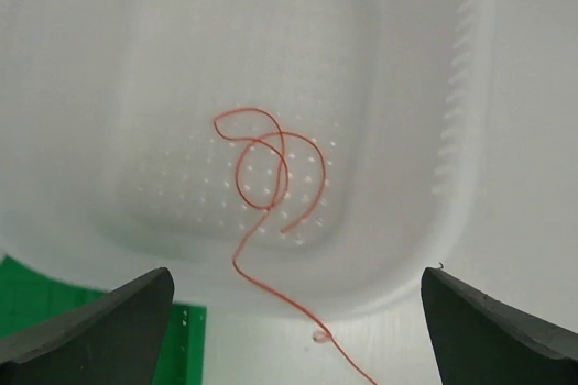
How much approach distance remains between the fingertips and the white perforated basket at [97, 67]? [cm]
23.0 cm

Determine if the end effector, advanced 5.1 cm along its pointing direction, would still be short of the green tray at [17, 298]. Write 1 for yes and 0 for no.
1

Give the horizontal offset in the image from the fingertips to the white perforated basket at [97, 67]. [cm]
14.6 cm left

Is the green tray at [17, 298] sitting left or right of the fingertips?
Left

